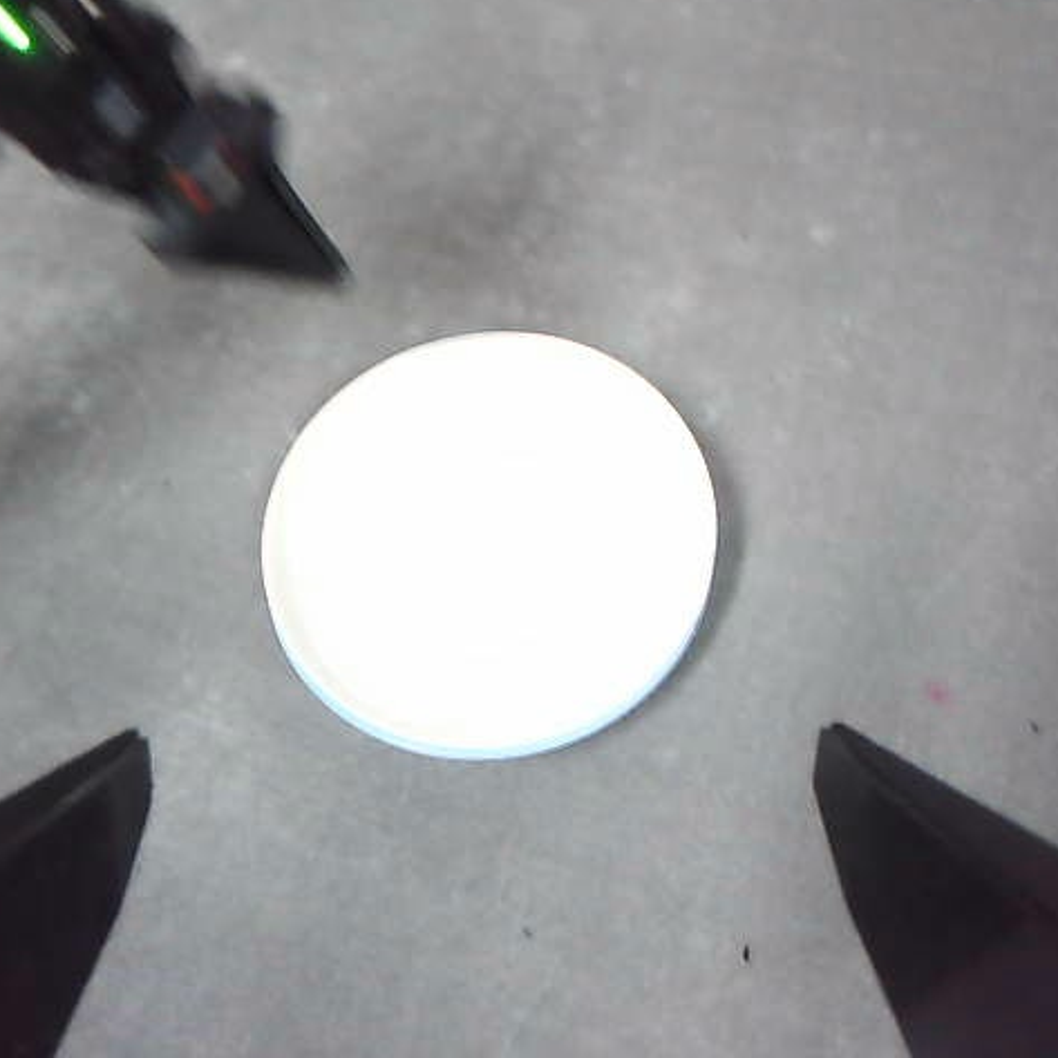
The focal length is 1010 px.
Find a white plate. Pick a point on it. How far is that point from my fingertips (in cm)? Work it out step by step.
Where the fingertips would meet: pixel (491, 760), depth ≈ 12.3 cm
White plate: pixel (493, 522), depth ≈ 48.1 cm
Forward = object depth - fingertip depth = 48.1 - 12.3 = 35.8 cm
Right of the fingertips ≈ 0.4 cm
Down from the fingertips ≈ -2.8 cm
Total distance = √(forward² + right² + down²) = √(35.8² + 0.4² + (-2.8)²) = 35.9 cm
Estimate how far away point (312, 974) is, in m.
0.389
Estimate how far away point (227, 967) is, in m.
0.394
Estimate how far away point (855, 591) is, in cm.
44.6
